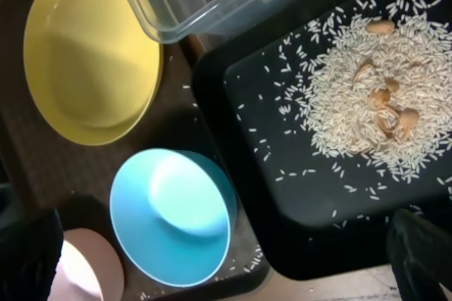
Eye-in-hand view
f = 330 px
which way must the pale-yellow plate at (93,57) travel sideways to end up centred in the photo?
Right
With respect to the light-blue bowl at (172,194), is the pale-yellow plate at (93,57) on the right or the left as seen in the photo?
Left
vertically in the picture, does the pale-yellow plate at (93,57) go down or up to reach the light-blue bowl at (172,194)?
Down
